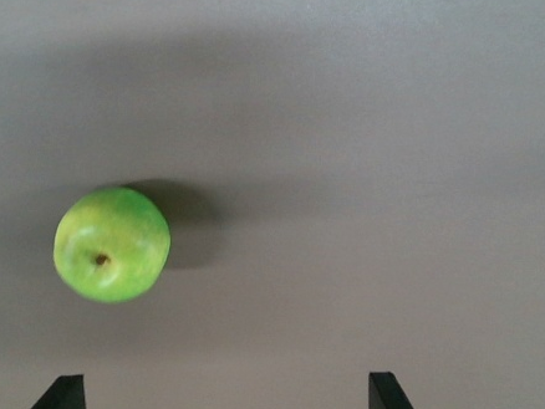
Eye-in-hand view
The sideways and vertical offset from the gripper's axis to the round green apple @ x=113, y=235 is 8.6 cm left and 2.1 cm up.
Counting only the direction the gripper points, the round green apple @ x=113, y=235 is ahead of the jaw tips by 16.7 cm.
